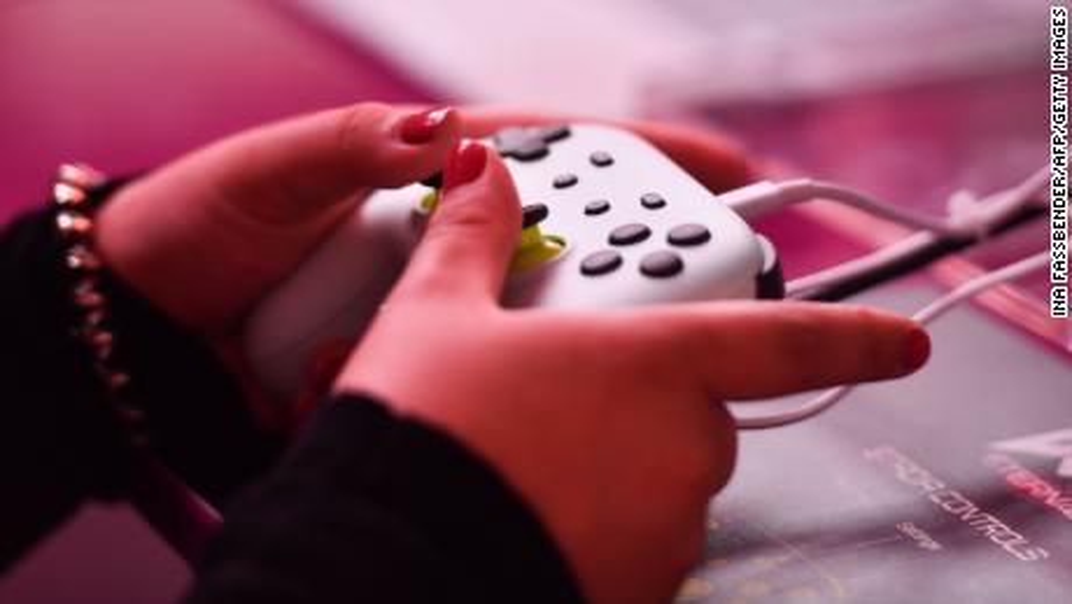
Prompt: Would the black studded bracelet at x=89, y=288 be farther from the viewpoint than the game controller at x=558, y=255? Yes or no?
Response: yes

Prompt: Identify whichever of pixel x=94, y=474 and pixel x=646, y=339 lies farther from the camera.
Response: pixel x=94, y=474

Prompt: How far off is pixel x=989, y=500 from whoever took this picture? (Unit: inches)
Response: 16.8 inches

